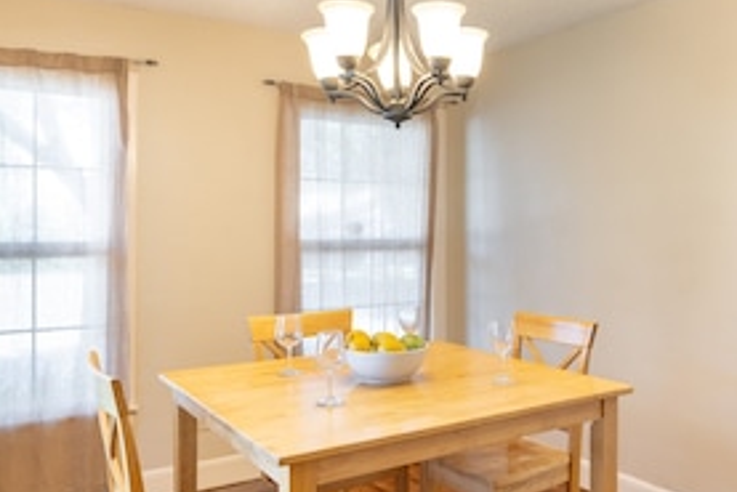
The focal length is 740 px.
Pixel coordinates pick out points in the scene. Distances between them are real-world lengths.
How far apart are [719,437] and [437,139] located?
2303 mm

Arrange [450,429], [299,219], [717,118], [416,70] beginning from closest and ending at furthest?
1. [450,429]
2. [416,70]
3. [717,118]
4. [299,219]

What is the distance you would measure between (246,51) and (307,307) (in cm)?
137

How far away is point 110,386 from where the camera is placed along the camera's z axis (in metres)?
1.88

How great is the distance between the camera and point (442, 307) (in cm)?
452

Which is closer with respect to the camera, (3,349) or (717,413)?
(717,413)

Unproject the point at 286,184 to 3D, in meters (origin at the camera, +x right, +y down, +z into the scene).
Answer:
(-0.40, -0.32, 4.00)

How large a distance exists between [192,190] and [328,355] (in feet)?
5.68

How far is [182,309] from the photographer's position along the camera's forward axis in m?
3.90

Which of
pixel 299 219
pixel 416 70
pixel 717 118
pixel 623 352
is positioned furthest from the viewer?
pixel 299 219

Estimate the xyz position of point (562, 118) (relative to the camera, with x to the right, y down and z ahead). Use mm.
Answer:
(1038, -677, 3787)

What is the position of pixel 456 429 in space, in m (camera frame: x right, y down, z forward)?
(0.24, 0.47, 1.91)

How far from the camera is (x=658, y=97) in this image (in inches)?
126

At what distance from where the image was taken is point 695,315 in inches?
120

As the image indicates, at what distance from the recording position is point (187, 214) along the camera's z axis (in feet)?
12.8

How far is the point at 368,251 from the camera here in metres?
4.24

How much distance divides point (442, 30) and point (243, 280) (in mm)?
2282

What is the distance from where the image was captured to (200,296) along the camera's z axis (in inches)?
155

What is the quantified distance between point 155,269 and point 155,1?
1265 mm

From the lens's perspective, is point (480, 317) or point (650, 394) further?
point (480, 317)

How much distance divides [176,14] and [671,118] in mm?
2440

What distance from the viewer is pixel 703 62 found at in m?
2.95

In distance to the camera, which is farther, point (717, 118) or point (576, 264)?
point (576, 264)
